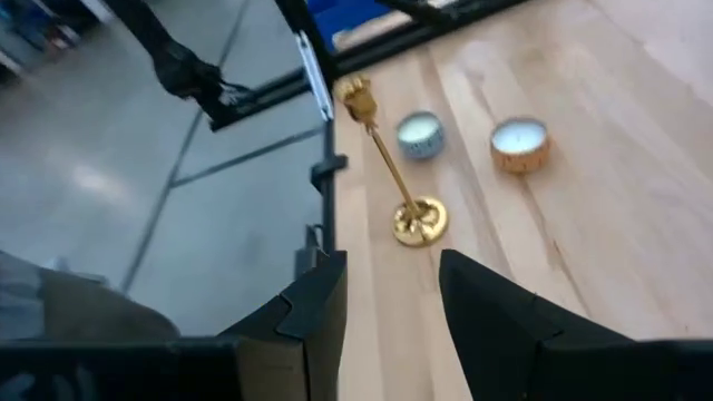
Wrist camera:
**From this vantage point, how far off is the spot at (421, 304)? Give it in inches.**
14.2 in

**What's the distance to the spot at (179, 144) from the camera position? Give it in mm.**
2716 mm

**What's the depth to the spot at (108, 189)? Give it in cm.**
273.6 cm

